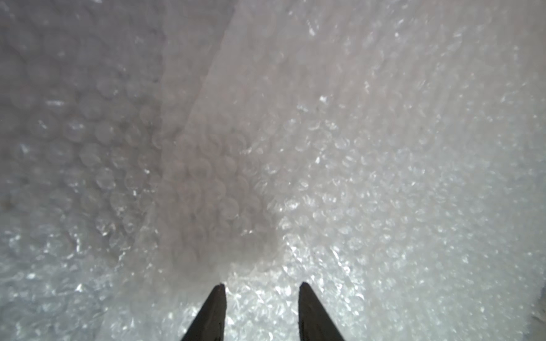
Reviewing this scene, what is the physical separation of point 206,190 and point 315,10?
98 mm

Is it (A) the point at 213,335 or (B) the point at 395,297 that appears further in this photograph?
(B) the point at 395,297

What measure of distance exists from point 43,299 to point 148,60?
0.112 metres

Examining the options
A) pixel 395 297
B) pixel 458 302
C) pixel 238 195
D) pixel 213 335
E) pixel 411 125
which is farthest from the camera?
pixel 458 302

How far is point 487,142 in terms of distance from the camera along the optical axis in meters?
0.153

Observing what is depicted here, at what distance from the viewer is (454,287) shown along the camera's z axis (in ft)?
0.559

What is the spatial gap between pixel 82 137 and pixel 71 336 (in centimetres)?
9.1

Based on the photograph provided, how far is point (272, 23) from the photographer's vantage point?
0.098m

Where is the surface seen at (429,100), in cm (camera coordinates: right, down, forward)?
(9.4, -3.9, 13.2)

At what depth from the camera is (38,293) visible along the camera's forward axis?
0.283ft

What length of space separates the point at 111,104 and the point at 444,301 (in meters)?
0.252

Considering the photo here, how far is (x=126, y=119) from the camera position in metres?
0.087

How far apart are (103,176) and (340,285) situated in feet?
0.476

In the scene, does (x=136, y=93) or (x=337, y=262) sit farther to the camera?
(x=337, y=262)

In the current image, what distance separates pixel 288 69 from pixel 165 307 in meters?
0.132

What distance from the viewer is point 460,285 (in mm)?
172

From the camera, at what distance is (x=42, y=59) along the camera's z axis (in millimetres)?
75

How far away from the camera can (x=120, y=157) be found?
0.290ft

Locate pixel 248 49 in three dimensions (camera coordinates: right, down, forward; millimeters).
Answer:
(-12, -53, 97)

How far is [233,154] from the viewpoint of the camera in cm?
10.3

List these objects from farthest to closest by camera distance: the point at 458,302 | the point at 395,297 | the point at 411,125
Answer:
the point at 458,302, the point at 395,297, the point at 411,125

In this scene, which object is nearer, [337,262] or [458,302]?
[337,262]

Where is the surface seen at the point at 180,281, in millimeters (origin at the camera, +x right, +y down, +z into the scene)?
(-49, 55, 106)
